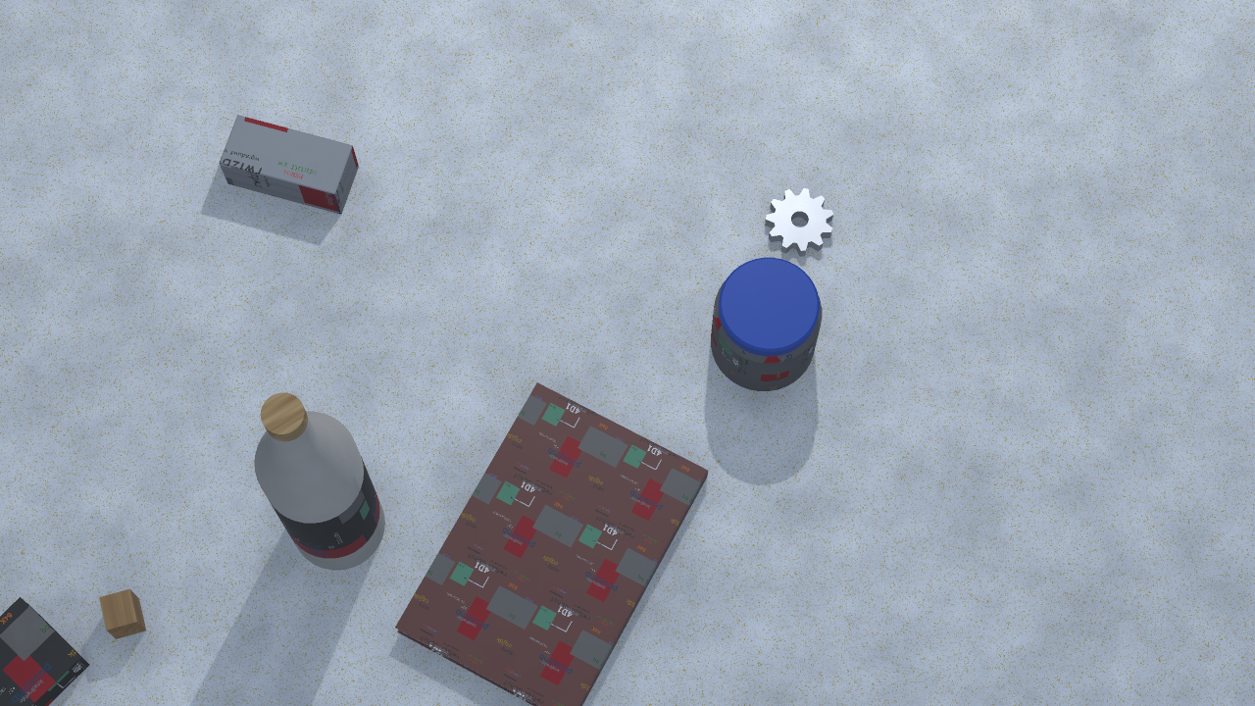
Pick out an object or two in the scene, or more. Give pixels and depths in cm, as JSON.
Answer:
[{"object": "bottle", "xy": [318, 484], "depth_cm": 156.1}, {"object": "gear", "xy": [796, 233], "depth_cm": 183.5}]

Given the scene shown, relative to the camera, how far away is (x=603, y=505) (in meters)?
1.75

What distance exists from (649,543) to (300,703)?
0.999ft

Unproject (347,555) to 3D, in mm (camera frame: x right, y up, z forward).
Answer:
(-222, -160, 1718)

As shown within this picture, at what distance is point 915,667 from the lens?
68.01 inches

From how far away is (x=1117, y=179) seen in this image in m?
1.86

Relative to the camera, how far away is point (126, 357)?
181.4 cm

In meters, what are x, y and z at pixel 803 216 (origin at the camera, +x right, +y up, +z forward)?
(0.150, 0.117, 1.850)

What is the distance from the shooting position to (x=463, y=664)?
1710mm

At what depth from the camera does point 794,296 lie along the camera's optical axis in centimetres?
172.6

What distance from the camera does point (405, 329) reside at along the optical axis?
1.82 meters

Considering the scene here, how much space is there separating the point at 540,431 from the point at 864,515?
0.27 metres

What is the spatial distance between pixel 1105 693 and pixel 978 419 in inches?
9.63

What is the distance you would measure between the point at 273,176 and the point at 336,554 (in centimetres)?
33.4

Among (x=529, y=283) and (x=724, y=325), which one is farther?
(x=529, y=283)

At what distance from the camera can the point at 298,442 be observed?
150.4 centimetres

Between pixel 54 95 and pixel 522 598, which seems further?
pixel 54 95
